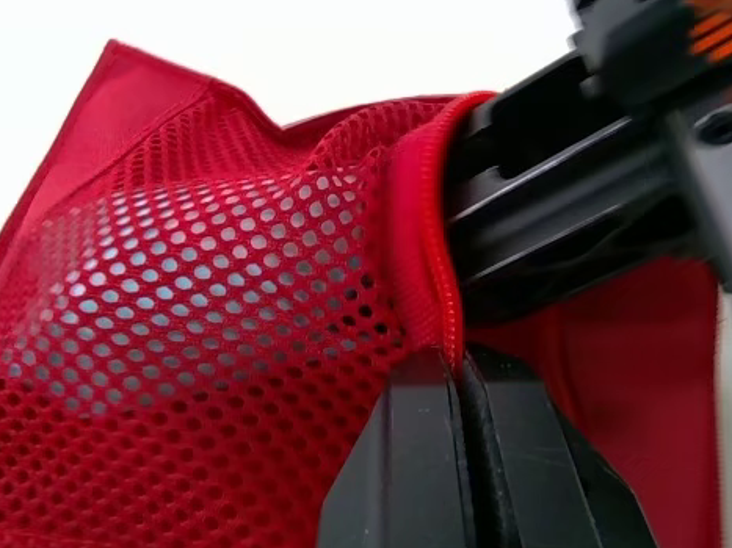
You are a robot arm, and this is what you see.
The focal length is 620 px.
### Need the farther of pixel [576, 284] and pixel [726, 226] from the camera. Reply in plain English.
The more distant is pixel [576, 284].

### am i right that pixel [79, 420] is further from camera than pixel [626, 119]
True or false?
true

### What's the as-the-crow-flies distance from pixel [514, 321] to pixel [270, 395]? Reply in plain English.
That's roughly 5.1 centimetres.

### How far away does pixel [253, 508] sit from the point where this was shot? Reply in plain English.
10.6 centimetres.

### How far does pixel [270, 395] lie from the point of view of this shot? Reply in plain English.
Somewhere near 10.8 centimetres.

### What's the distance to pixel [514, 321] from the camera position? Reply in plain English.
The camera is 12.3 centimetres from pixel [514, 321].

### Tell me how far it is between pixel [253, 508] and pixel [726, 226]. Reply in plain English.
That's roughly 8.6 centimetres.

